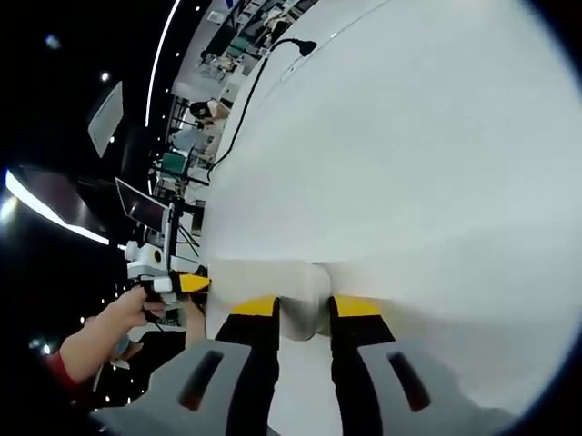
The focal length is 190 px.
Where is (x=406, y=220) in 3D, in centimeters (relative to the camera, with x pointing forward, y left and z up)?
(9.6, -5.9, -0.4)

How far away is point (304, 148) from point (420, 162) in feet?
0.41

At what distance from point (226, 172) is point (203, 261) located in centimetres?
24.8

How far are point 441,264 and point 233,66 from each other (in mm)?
4611

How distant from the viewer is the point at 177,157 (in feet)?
4.95

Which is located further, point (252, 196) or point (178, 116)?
point (178, 116)

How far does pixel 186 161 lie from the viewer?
5.140ft

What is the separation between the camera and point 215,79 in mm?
3756

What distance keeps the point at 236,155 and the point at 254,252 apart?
26.5 centimetres

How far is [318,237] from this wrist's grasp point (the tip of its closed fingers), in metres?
0.04

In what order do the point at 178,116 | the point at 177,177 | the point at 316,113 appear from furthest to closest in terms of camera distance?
the point at 178,116 → the point at 177,177 → the point at 316,113

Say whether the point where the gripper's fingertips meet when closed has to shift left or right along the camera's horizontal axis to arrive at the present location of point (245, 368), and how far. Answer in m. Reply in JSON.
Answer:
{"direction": "left", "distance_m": 0.029}

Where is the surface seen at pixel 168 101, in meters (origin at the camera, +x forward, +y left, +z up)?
(3.649, 3.596, 3.030)

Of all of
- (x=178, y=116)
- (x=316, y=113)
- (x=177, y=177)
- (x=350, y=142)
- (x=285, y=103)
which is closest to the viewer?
(x=350, y=142)

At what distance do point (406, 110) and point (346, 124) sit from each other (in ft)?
0.19

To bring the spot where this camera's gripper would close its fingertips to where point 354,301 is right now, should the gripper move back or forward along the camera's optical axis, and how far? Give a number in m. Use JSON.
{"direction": "back", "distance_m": 0.028}

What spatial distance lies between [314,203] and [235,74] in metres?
3.87

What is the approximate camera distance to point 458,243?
0.07m

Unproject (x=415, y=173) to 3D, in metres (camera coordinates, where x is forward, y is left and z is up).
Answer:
(0.097, -0.067, 0.023)

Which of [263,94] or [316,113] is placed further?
[263,94]

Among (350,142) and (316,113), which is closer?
(350,142)

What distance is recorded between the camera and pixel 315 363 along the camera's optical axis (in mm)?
116

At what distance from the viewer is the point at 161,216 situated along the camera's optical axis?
0.59 meters

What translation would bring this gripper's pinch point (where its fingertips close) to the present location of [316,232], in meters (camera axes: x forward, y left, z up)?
(0.024, -0.001, 0.040)

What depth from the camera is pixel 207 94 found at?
3931 mm

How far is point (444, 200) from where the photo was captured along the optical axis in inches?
3.16

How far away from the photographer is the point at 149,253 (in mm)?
263
